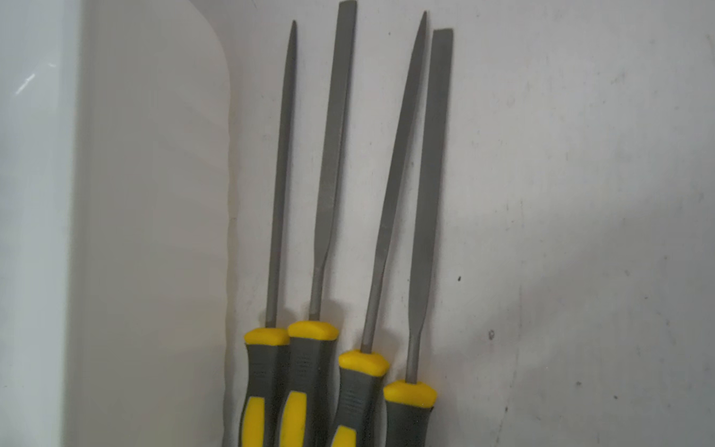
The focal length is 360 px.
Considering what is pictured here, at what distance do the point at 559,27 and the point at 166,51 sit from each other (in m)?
0.125

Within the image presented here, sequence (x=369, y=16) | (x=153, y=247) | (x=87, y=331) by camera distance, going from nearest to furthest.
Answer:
(x=87, y=331)
(x=153, y=247)
(x=369, y=16)

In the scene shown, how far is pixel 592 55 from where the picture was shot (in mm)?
115

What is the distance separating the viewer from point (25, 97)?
0.199 m

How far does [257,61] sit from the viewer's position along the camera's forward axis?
6.33 inches

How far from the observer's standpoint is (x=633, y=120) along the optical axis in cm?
10.8

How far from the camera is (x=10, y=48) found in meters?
0.192

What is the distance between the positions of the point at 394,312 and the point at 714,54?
0.121m

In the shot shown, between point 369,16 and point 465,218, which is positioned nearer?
point 465,218

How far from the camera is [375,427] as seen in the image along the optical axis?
114 mm

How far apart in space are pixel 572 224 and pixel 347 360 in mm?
82

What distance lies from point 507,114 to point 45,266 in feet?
0.709

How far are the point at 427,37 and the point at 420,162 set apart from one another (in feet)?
0.144

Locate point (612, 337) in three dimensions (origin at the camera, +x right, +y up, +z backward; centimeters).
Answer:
(7.7, -3.2, -9.9)

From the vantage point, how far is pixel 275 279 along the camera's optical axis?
0.457 feet

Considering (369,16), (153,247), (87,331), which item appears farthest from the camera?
(369,16)

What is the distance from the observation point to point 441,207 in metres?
0.123

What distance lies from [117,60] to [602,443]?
0.166 m

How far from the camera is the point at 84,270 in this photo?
0.285ft

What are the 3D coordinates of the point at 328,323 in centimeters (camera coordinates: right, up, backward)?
(-1.0, -3.4, -12.4)

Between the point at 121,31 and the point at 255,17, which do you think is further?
the point at 255,17

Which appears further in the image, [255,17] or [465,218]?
[255,17]

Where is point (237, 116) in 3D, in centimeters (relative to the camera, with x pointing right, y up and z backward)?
(-4.9, 4.1, -15.9)
